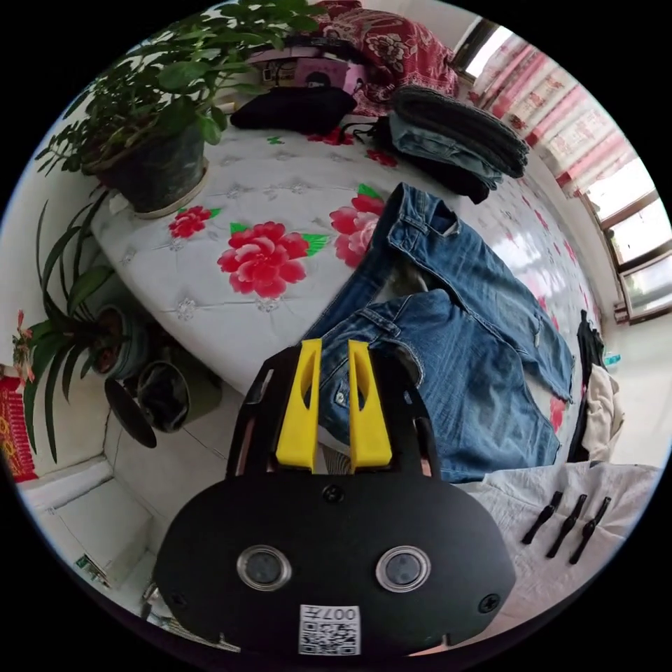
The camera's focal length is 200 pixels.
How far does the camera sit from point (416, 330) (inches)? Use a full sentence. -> Relative to the camera, point (416, 330) sits at a depth of 9.7 inches.
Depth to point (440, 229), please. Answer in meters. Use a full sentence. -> The depth of point (440, 229) is 0.300 meters.
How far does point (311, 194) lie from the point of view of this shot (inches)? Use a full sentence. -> The estimated depth of point (311, 194) from the camera is 11.3 inches.
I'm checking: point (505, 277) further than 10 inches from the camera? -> Yes
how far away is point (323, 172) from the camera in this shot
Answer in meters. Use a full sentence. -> Along the camera's viewing axis, point (323, 172) is 0.301 meters out.
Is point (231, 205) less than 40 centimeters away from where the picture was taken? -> Yes
